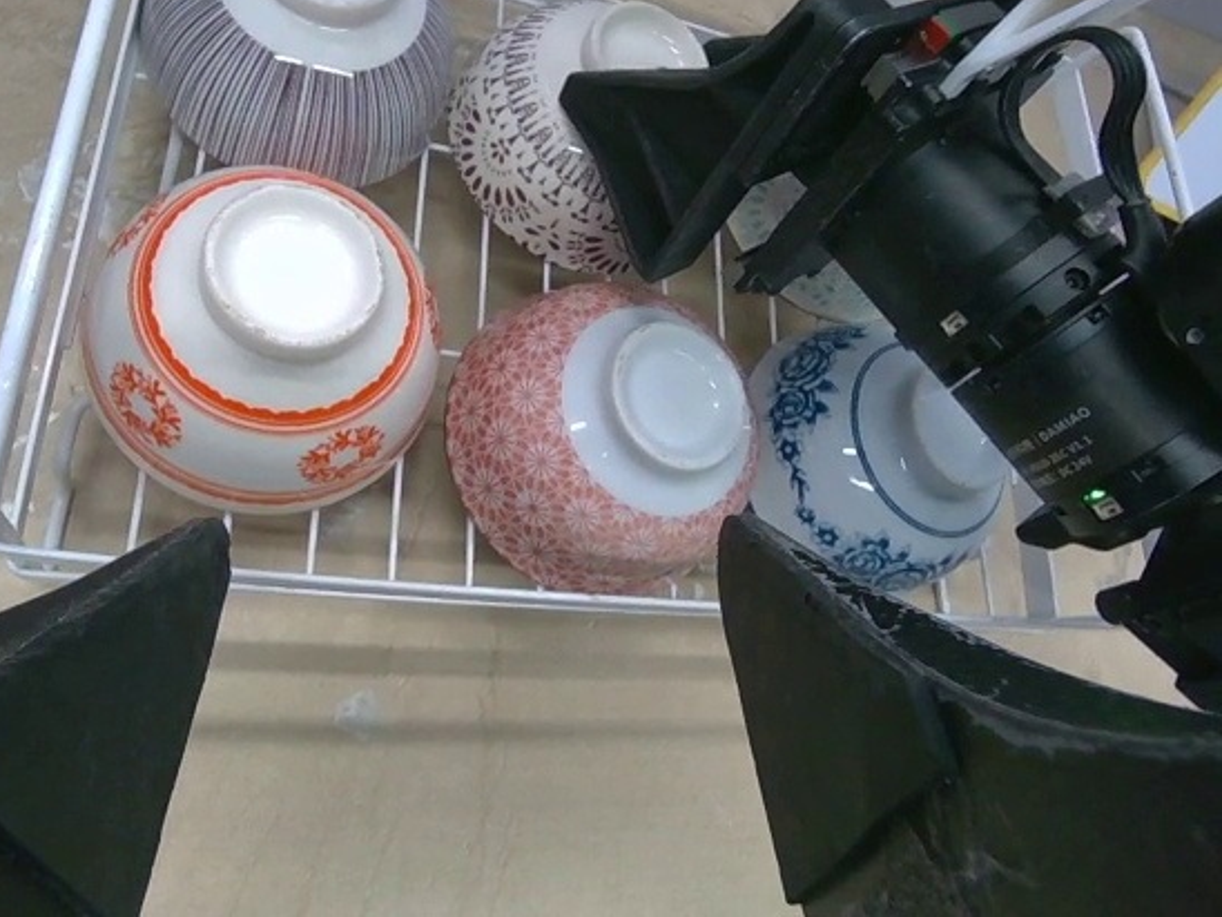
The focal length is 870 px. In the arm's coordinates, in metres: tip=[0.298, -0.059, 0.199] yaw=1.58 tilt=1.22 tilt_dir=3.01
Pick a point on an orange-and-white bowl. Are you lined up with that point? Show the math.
Orange-and-white bowl: at (264, 320)
Where the gripper would land if lowered vertically: (300, 631)
Gap right in the image ≈ -0.032 m
Gap up in the image ≈ 0.069 m
Image right, in the arm's axes = (cos(yaw), sin(yaw)) = (cos(1.58), sin(1.58)) = (-0.009, 1.000)
Image up, in the arm's axes = (-sin(yaw), cos(yaw)) = (-1.000, -0.009)
Move = gap right * image right + gap up * image up = -0.032 * (-0.009, 1.000) + 0.069 * (-1.000, -0.009) = (-0.069, -0.033) m
New position = tip + move = (0.298, -0.059) + (-0.069, -0.033) = (0.229, -0.092) m
Distance to move = sqrt((-0.069)^2 + (-0.033)^2) = 0.076 m
Lined up (within 0.02 m)? 0.076 >= 0.02, so no
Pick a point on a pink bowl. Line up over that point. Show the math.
Pink bowl: at (600, 425)
Where the gripper would land if lowered vertically: (300, 631)
Gap right in the image ≈ 0.070 m
Gap up in the image ≈ 0.055 m
Image right, in the arm's axes = (cos(yaw), sin(yaw)) = (cos(1.58), sin(1.58)) = (-0.009, 1.000)
Image up, in the arm's axes = (-sin(yaw), cos(yaw)) = (-1.000, -0.009)
Move = gap right * image right + gap up * image up = 0.070 * (-0.009, 1.000) + 0.055 * (-1.000, -0.009) = (-0.056, 0.070) m
New position = tip + move = (0.298, -0.059) + (-0.056, 0.070) = (0.242, 0.011) m
Distance to move = sqrt((-0.056)^2 + 0.070^2) = 0.090 m
Lined up before moving (within 0.02 m)? 0.090 >= 0.02, so no
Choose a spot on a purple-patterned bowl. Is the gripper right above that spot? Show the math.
Purple-patterned bowl: at (297, 36)
Where the gripper would land if lowered vertically: (300, 631)
Gap right in the image ≈ -0.032 m
Gap up in the image ≈ 0.170 m
Image right, in the arm's axes = (cos(yaw), sin(yaw)) = (cos(1.58), sin(1.58)) = (-0.009, 1.000)
Image up, in the arm's axes = (-sin(yaw), cos(yaw)) = (-1.000, -0.009)
Move = gap right * image right + gap up * image up = -0.032 * (-0.009, 1.000) + 0.170 * (-1.000, -0.009) = (-0.170, -0.034) m
New position = tip + move = (0.298, -0.059) + (-0.170, -0.034) = (0.128, -0.093) m
Distance to move = sqrt((-0.170)^2 + (-0.034)^2) = 0.173 m
Lined up (within 0.02 m)? 0.173 >= 0.02, so no
